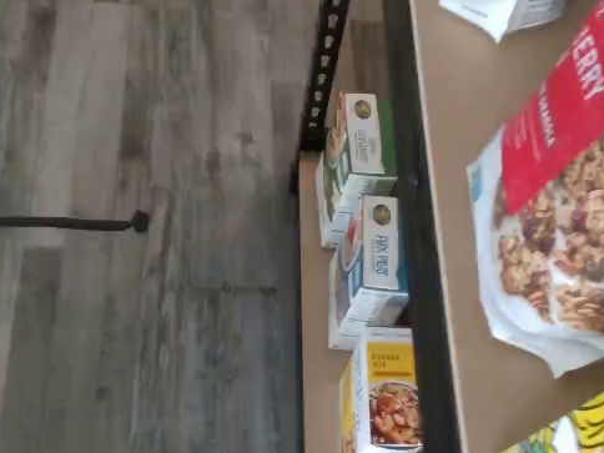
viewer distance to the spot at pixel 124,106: 1.281m.
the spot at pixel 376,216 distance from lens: 0.887m.
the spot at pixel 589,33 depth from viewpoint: 0.289m.
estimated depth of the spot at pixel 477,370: 0.333m.
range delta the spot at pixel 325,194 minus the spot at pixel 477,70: 0.629m.
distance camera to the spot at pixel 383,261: 0.862m.
